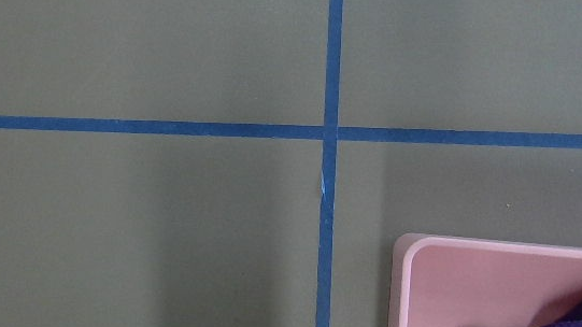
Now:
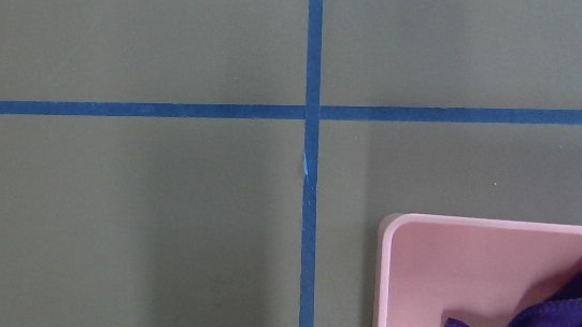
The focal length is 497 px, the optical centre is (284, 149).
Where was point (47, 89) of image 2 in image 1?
[71, 107]
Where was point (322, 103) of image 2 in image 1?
[340, 124]
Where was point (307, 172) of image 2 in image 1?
[324, 191]
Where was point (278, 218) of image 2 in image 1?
[295, 236]
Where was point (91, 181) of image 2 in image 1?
[113, 197]
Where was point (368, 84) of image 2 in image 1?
[385, 106]
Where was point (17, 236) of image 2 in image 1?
[39, 249]
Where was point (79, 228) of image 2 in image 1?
[99, 243]
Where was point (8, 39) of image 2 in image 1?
[33, 57]
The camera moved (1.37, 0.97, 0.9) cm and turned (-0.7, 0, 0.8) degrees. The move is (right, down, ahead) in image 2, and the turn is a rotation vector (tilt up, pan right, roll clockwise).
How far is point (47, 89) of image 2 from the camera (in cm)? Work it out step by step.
Same point in image 1: (71, 107)
Lens distortion: small
With the camera's turn undone = (71, 107) rotated by (0.7, 0, -0.8) degrees = (70, 104)
Parallax in x = 70 - 47 = 23 px
Pixels from centre = 70 - 284 = -214 px
Depth = (focal length * move right - pixels from centre * move ahead) / parallax = (497 * 1.37 - (-214) * 0.9) / 23 = (680.89 - (-192.6)) / 23 = 873.49 / 23 = 38.0 cm
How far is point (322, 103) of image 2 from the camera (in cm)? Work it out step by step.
Same point in image 1: (340, 124)
Lens distortion: small
With the camera's turn undone = (340, 124) rotated by (0.7, 0, -0.8) degrees = (340, 117)
Parallax in x = 340 - 322 = 18 px
Pixels from centre = 340 - 284 = 56 px
Depth = (focal length * move right - pixels from centre * move ahead) / parallax = (497 * 1.37 - 56 * 0.9) / 18 = (680.89 - 50.4) / 18 = 630.49 / 18 = 35.0 cm
